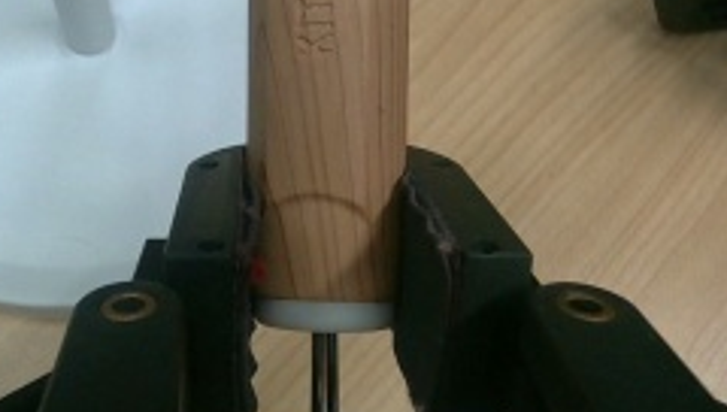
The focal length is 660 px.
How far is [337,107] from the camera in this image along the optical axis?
9.3 centimetres

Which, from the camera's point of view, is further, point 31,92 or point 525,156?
point 525,156

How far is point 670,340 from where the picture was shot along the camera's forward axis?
23.0 cm

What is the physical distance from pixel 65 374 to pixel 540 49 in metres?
0.247

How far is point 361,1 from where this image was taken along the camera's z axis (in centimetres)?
9.2

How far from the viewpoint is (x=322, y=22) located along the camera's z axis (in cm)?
9.1

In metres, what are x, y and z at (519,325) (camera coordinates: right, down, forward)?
(0.018, 0.014, 0.081)

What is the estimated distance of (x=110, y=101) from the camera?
0.716 ft

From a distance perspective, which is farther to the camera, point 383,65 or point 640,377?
point 383,65

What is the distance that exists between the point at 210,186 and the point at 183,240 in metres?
0.016

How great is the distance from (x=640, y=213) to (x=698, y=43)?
0.088 meters

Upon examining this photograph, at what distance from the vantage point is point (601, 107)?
0.871 ft

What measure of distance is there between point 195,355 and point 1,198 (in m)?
0.155

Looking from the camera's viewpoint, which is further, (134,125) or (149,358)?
(134,125)

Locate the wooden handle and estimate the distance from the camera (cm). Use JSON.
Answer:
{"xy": [328, 46], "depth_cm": 9.2}

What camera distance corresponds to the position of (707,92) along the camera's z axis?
0.912ft

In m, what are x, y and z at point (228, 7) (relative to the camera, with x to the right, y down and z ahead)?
(-0.052, -0.076, 0.243)

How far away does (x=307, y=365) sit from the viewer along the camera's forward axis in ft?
0.670
